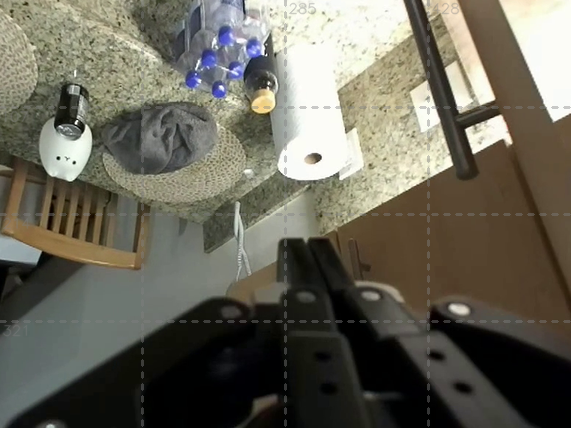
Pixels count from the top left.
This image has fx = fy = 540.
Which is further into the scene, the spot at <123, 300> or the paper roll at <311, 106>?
the spot at <123, 300>

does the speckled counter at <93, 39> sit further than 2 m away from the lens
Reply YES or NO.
NO

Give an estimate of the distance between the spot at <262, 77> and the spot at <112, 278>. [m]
1.242 m

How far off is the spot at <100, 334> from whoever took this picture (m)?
1.970 m

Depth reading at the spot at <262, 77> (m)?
1.113 m

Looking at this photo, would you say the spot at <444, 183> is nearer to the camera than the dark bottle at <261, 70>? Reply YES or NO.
YES

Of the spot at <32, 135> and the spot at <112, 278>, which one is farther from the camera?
the spot at <112, 278>

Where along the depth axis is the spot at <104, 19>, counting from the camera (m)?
1.058 m

